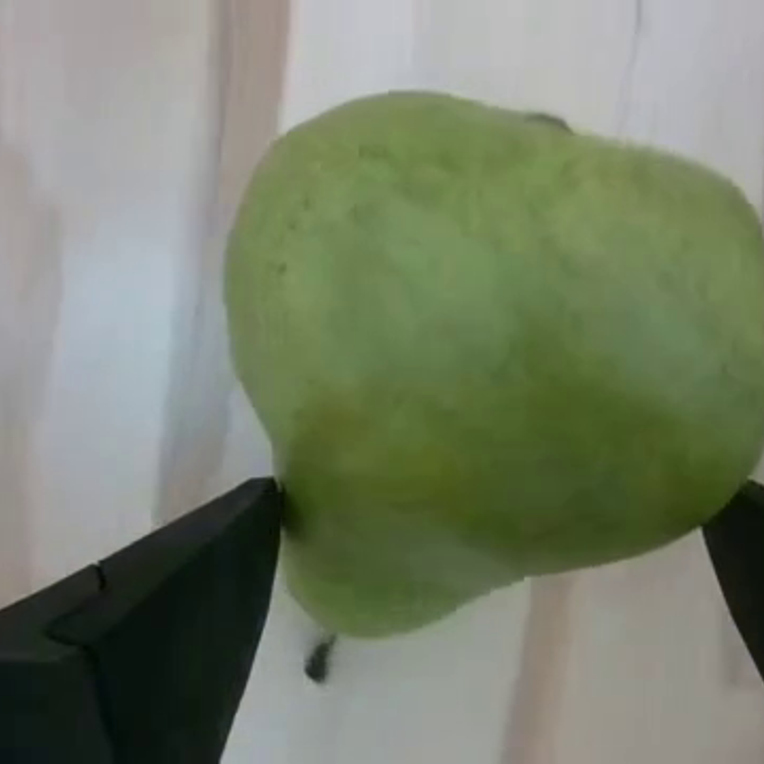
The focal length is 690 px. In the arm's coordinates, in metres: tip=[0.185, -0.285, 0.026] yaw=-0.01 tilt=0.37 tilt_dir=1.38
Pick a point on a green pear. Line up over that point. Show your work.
Green pear: at (510, 349)
Going straight down, the gripper lands at: (492, 508)
Gap right in the picture: about -0.004 m
Gap up in the picture: about 0.023 m
Picture right, in the arm's axes = (cos(yaw), sin(yaw)) = (cos(-0.01), sin(-0.01)) = (1.000, -0.010)
Picture up, in the arm's axes = (-sin(yaw), cos(yaw)) = (0.010, 1.000)
Move = gap right * picture right + gap up * picture up = -0.004 * (1.000, -0.010) + 0.023 * (0.010, 1.000) = (-0.004, 0.023) m
New position = tip + move = (0.185, -0.285) + (-0.004, 0.023) = (0.181, -0.262) m
Length of the move = sqrt((-0.004)^2 + 0.023^2) = 0.023 m
Lined up before the move (within 0.02 m)? 0.023 >= 0.02, so no
